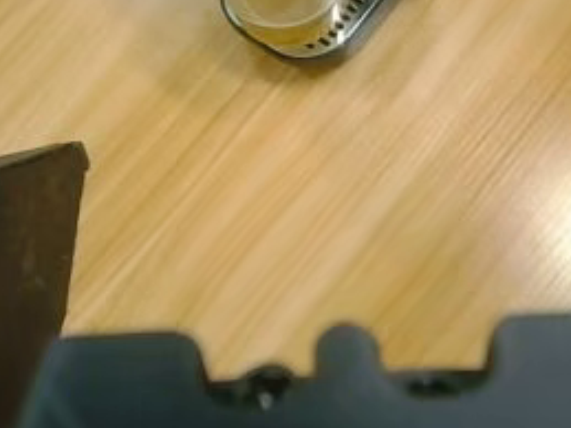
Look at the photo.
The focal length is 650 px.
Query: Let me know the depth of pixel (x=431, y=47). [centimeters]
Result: Roughly 36.1 cm.
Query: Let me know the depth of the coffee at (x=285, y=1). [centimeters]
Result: Roughly 30.5 cm.
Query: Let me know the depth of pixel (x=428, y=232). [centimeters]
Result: Roughly 33.5 cm.
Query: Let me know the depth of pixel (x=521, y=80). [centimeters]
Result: Roughly 34.7 cm.
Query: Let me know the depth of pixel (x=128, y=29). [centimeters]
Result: Roughly 39.6 cm.
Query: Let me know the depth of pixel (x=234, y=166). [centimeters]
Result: Roughly 36.3 cm.
